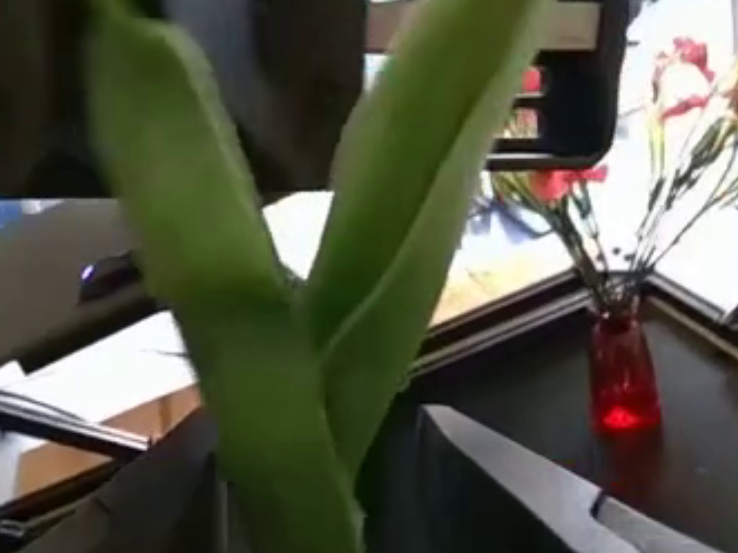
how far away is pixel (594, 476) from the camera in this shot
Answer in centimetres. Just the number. 60.5
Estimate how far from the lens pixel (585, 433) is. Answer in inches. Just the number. 25.6
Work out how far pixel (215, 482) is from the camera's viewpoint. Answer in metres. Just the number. 0.085
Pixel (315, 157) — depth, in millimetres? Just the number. 121
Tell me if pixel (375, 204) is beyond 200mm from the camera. no
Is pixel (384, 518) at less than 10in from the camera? no
